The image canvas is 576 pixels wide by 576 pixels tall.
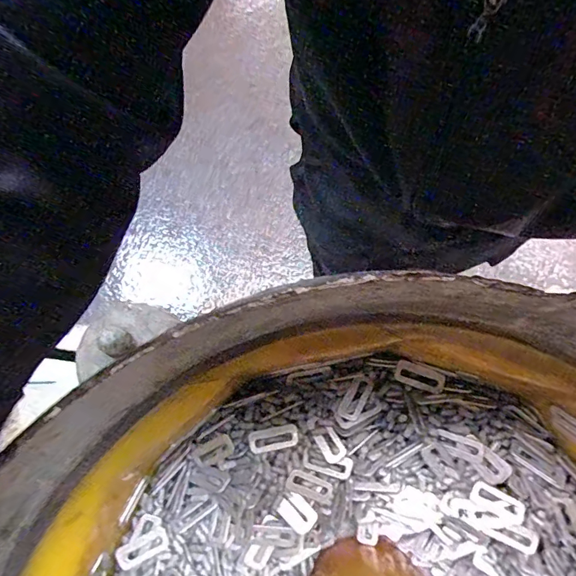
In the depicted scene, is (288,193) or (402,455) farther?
(288,193)

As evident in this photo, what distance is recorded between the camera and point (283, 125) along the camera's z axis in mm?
1696

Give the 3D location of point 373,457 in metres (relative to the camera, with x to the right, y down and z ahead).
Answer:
(0.104, 0.206, 0.531)

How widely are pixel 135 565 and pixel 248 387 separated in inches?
9.39

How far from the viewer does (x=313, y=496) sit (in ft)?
1.754

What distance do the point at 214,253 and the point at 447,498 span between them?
4.109 ft

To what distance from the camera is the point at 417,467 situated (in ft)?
1.765

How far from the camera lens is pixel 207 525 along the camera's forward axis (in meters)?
0.523

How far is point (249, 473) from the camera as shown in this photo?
1.747 feet

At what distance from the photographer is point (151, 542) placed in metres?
0.515

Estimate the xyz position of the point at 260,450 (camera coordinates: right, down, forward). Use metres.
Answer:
(-0.034, 0.199, 0.533)

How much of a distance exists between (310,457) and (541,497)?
275mm

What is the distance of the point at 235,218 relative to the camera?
5.371ft

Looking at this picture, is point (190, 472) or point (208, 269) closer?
point (190, 472)

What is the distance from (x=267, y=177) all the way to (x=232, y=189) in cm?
15.1

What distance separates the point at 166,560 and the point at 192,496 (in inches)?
2.84

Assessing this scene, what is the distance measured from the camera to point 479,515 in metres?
0.517

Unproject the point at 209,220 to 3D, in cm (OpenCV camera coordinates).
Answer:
(-28.8, -24.8, 159.8)

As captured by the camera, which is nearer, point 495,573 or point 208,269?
point 495,573

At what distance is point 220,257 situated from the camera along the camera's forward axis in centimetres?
162.5

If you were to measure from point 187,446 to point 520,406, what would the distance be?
41.7 cm
